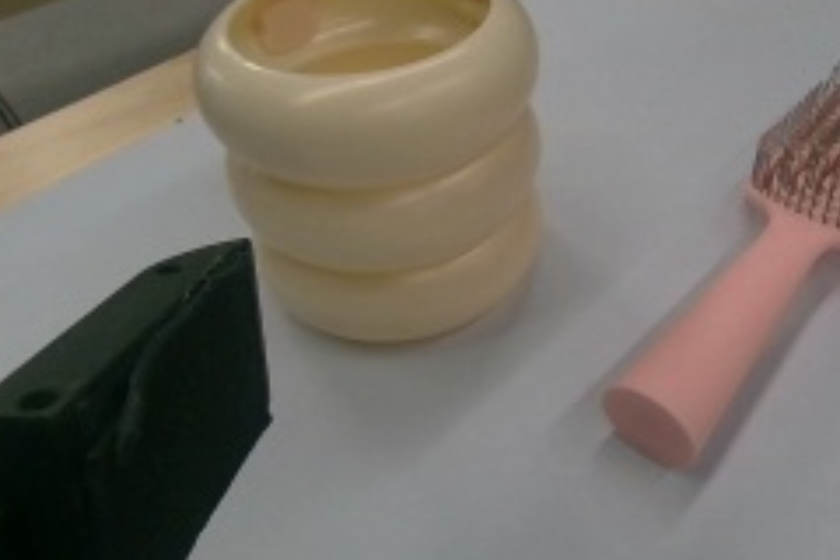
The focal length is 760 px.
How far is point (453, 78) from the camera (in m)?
0.204
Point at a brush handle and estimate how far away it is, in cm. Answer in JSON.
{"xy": [666, 397], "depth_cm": 20.6}
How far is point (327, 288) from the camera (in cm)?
24.3
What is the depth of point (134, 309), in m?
0.077
